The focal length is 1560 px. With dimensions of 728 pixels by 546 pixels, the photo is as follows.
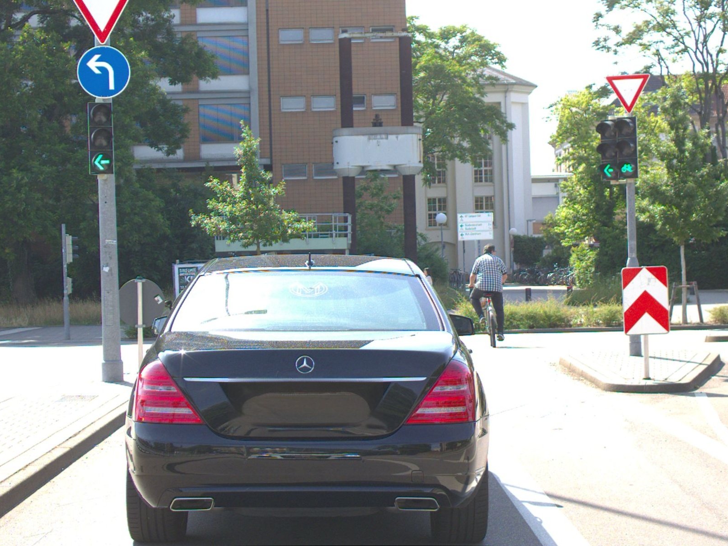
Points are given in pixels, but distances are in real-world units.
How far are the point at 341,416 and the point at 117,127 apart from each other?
51440mm

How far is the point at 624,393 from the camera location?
17.2m

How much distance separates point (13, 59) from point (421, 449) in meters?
49.4

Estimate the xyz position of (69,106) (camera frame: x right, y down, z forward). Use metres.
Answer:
(-12.03, -6.74, 63.51)

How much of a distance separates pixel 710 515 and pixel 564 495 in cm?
105

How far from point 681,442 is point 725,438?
1.53ft

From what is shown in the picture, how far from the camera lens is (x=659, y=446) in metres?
12.5

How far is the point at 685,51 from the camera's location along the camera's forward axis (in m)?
76.3

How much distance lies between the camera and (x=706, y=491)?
403 inches

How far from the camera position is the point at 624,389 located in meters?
17.2

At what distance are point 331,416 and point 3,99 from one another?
49376 mm

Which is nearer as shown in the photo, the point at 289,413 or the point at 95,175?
the point at 289,413

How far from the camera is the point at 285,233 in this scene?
4549cm

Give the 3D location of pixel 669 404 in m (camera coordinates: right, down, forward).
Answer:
(3.12, 1.33, 15.93)

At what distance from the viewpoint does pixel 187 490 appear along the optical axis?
7.09m

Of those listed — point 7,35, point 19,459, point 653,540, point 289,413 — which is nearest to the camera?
point 289,413

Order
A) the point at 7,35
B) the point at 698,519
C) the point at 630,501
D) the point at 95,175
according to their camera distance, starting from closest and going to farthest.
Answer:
the point at 698,519
the point at 630,501
the point at 95,175
the point at 7,35

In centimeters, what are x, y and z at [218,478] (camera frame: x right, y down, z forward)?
(-65, 91, 697)

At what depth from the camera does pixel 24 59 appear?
2125 inches

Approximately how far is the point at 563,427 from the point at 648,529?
5.00 m

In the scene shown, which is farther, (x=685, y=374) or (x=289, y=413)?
(x=685, y=374)

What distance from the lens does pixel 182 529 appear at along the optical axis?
7.75 metres

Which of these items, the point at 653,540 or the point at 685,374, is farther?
the point at 685,374
